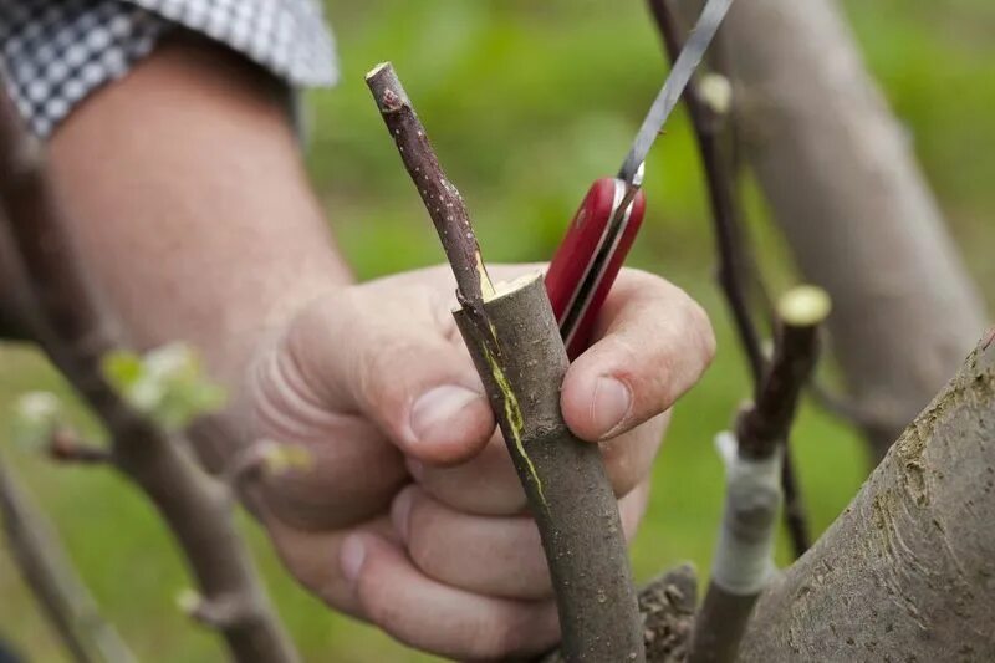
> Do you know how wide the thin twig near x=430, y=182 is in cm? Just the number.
0.7
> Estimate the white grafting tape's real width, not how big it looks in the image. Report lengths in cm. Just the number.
1.4
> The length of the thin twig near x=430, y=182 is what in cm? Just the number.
5.6
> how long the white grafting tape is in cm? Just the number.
4.3
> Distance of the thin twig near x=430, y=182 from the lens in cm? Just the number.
47.2
